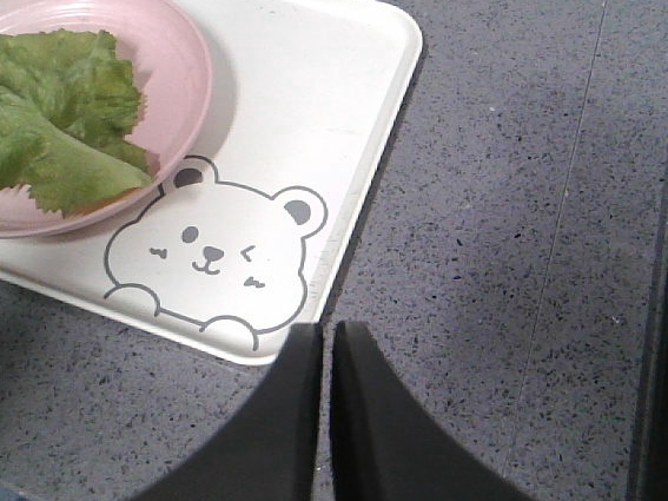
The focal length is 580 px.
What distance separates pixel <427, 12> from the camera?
40.5 cm
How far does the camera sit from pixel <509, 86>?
37.3 cm
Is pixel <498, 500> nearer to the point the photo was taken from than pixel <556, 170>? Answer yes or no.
yes
